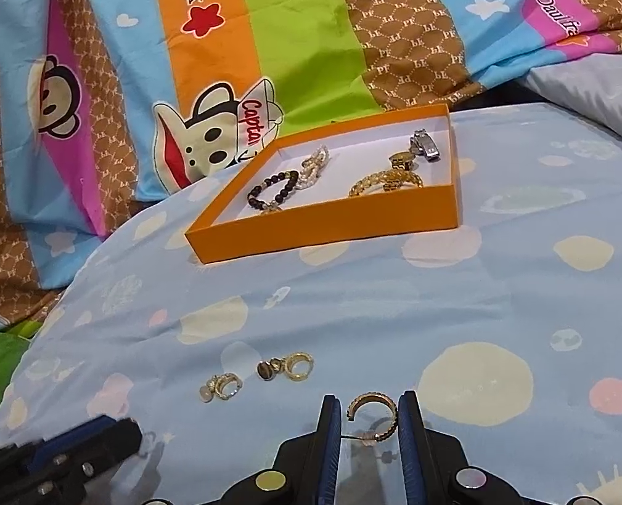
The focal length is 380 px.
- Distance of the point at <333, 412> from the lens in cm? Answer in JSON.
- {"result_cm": 10.4}
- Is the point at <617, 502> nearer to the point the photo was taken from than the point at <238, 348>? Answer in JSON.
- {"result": true}
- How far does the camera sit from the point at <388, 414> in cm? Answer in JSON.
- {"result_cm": 14.4}
